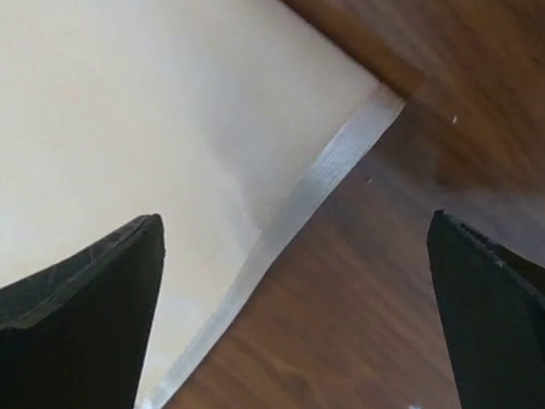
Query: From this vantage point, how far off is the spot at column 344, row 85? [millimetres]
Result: 155 millimetres
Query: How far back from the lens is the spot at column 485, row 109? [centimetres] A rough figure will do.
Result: 14 centimetres
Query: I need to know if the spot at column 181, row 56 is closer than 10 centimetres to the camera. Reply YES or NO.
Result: NO
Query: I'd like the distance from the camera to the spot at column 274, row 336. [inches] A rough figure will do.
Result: 9 inches
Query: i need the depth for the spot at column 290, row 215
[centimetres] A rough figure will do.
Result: 19 centimetres
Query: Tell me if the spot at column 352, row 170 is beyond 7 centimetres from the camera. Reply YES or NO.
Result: YES
